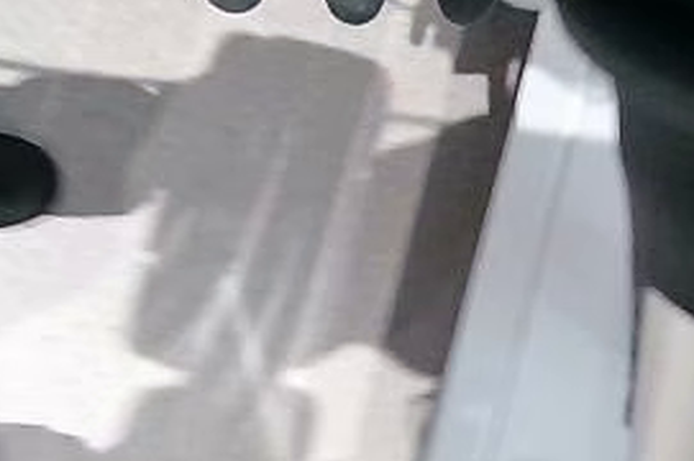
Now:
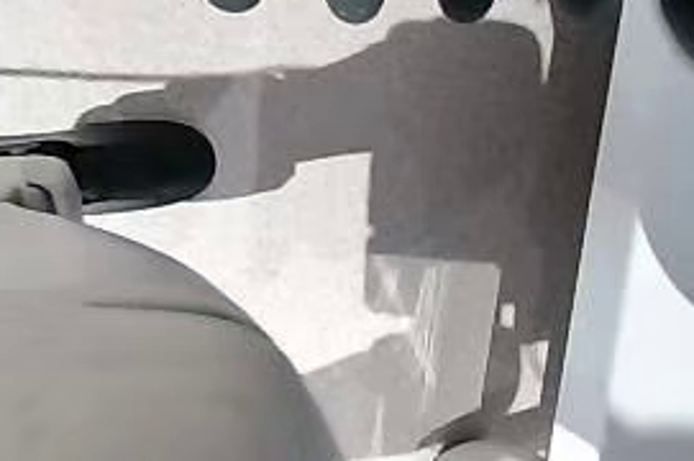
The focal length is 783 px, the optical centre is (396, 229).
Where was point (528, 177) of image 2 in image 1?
[414, 253]
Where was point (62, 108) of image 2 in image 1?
out of view
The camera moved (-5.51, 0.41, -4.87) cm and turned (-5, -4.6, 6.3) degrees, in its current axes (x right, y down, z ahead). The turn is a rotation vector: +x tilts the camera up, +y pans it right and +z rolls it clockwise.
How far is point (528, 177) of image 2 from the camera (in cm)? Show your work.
In image 1: (414, 253)
Lens distortion: small
Corrected for the turn = (414, 253) rotated by (5, 4.6, -6.3) degrees = (476, 179)
Disparity in x = 476 - 528 = -52 px
Pixels from centre = 476 - 396 = 80 px
Depth = (focal length * move right - pixels from centre * move ahead) / disparity = (783 * (-5.51) - 80 * (-4.87)) / (-52) = (-4314.33 - (-389.6)) / (-52) = -3924.73 / (-52) = 75.5 cm
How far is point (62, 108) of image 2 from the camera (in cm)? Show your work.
In image 1: out of view, so can't triangulate
Depth ≈ 62.0 cm
